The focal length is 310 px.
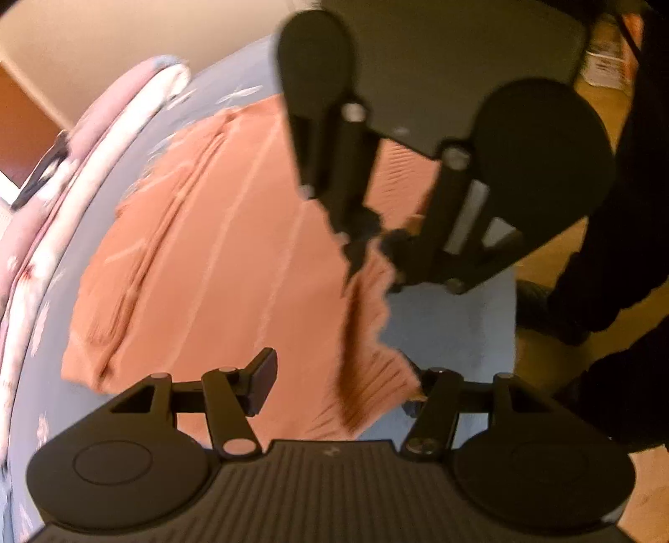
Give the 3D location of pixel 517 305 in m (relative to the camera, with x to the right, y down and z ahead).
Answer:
(0.365, 0.049, 0.534)

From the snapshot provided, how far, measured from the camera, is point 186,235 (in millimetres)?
336

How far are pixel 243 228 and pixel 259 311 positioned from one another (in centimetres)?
10.1

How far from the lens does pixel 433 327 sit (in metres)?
0.192

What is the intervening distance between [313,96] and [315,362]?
0.523ft

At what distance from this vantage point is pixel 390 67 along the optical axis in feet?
0.246

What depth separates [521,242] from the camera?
8.1cm

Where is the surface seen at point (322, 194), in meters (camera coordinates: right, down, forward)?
(-0.003, -0.038, 0.134)

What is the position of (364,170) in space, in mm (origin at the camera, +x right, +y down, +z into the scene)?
(13, -43, 116)

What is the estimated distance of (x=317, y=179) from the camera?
4.99 inches

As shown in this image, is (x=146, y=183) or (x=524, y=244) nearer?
(x=524, y=244)

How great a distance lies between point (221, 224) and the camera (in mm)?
319

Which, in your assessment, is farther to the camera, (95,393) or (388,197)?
(95,393)

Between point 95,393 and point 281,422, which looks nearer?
point 281,422

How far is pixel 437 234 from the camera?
0.101 meters

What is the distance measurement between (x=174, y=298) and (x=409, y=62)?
29.9 cm

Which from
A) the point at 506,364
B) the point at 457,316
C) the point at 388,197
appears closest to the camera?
the point at 506,364

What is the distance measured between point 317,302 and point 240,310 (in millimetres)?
70

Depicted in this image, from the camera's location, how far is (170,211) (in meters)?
0.367

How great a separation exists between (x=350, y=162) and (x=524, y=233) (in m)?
0.066

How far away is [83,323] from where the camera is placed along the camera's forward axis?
34.2cm

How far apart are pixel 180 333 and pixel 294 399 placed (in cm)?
13.8

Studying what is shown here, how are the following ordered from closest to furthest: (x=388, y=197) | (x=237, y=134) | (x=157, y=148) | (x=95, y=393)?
(x=388, y=197) → (x=95, y=393) → (x=237, y=134) → (x=157, y=148)
